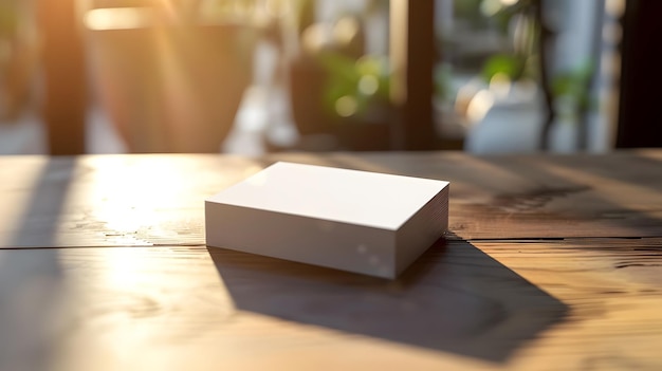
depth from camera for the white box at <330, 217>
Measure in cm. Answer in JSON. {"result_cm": 49.0}
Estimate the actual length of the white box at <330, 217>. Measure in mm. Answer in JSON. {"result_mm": 105}
